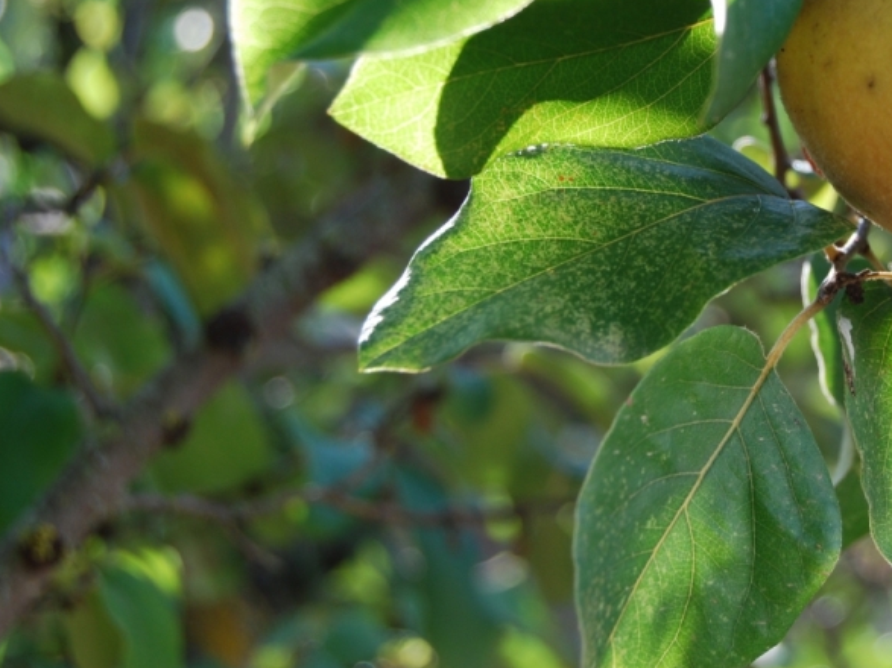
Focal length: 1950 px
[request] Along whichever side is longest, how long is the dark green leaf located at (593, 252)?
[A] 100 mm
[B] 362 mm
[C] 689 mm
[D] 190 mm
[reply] A
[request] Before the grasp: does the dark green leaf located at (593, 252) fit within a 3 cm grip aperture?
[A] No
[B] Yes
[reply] A
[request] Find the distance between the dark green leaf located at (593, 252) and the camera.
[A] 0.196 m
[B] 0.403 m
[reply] B
